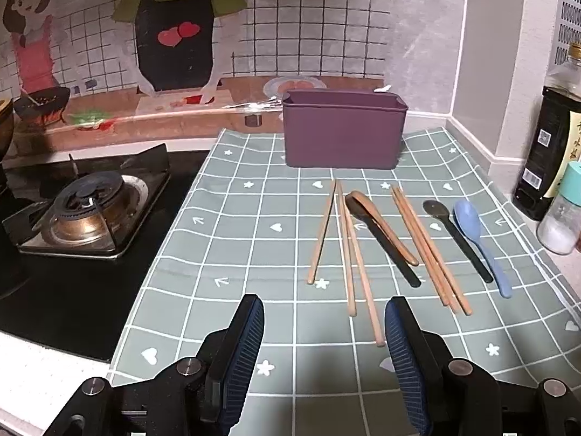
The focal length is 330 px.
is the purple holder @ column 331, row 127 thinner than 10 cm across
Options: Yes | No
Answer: No
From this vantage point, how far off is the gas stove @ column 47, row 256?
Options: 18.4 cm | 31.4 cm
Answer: 31.4 cm
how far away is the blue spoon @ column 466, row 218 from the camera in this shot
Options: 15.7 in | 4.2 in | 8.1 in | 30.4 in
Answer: 15.7 in
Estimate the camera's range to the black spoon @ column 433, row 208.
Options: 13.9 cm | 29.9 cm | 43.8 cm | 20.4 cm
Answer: 43.8 cm
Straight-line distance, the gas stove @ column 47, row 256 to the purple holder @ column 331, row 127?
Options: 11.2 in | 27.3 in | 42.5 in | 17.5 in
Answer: 17.5 in
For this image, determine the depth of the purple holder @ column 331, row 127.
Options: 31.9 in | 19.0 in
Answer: 19.0 in
